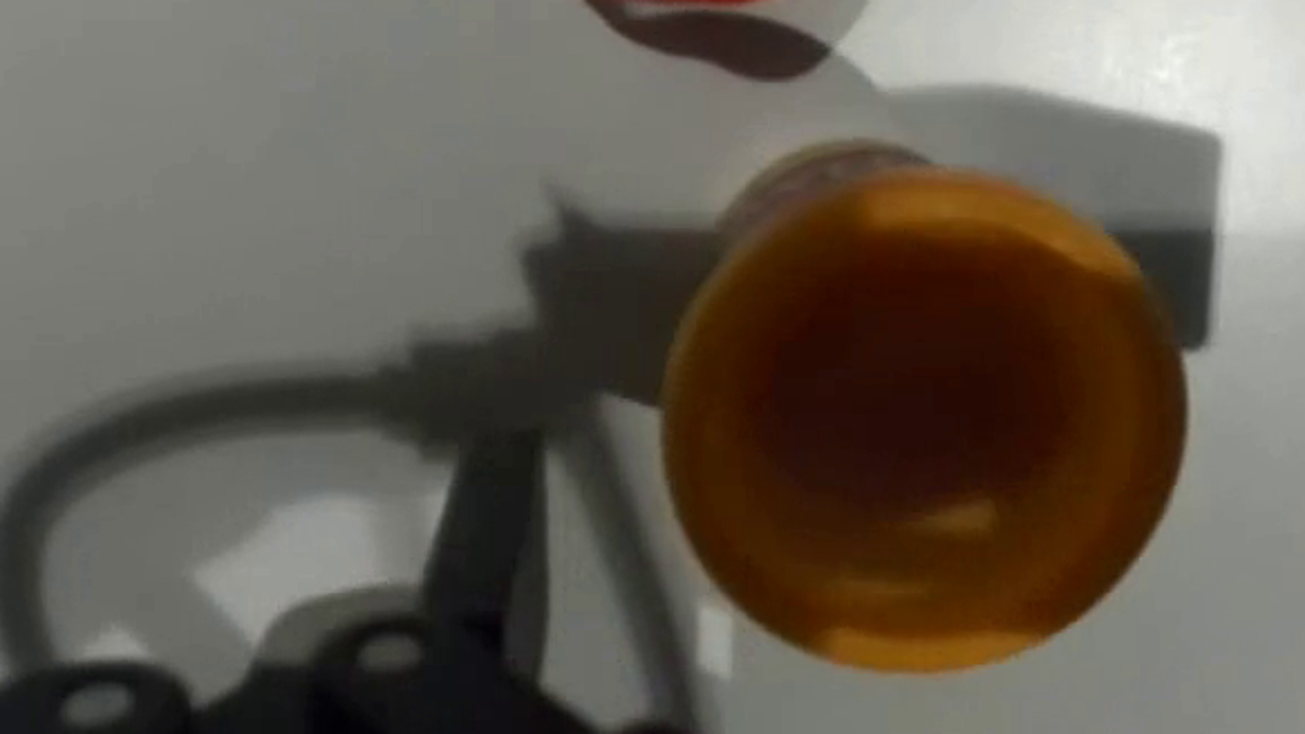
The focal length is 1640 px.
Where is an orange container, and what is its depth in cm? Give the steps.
Pixel: (927, 412)
Opposite edges: (684, 317), (1156, 524)
Size in the image = √((1156 - 684)² + (524 - 317)²) = 515 px
Physical size ≈ 5.2 cm
Distance from the camera = focal length × physical size / size in the image = 1640 × 5.2 / 515 = 16.6 cm
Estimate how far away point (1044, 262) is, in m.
0.162
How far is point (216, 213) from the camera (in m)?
0.208
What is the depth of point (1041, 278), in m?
0.163
